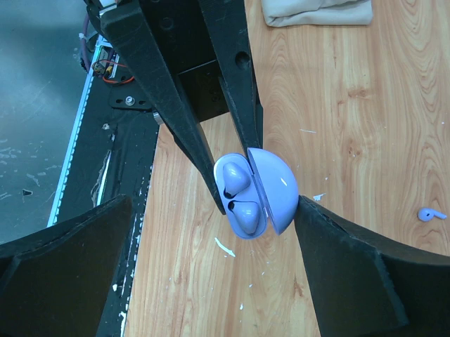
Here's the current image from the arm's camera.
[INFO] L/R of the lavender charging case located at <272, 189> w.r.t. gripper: right
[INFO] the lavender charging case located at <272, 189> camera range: 13 cm
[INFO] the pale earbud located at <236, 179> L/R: right
